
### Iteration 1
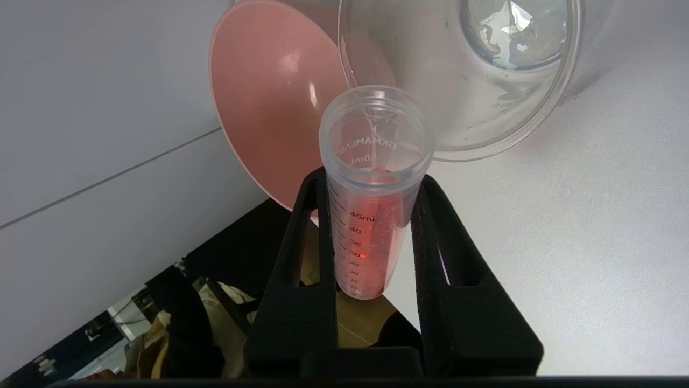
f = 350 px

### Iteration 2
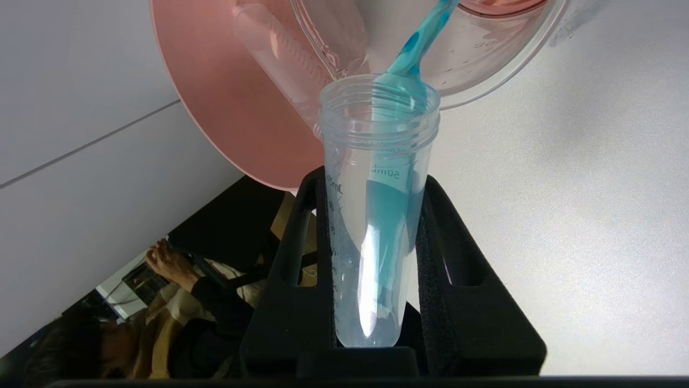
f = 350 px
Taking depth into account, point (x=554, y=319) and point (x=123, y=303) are 241.0 cm apart.
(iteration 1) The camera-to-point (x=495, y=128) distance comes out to 22.0 cm.
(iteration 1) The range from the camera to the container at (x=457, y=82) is 22.1 cm.
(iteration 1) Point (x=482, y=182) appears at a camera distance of 24.5 cm.
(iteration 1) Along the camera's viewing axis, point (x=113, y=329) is 225.8 cm out.
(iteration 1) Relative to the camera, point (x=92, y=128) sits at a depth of 28.9 cm.
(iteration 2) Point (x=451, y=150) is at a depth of 23.5 cm.
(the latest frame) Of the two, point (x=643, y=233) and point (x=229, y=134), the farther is point (x=229, y=134).
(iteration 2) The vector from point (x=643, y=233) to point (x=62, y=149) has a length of 43.9 cm.
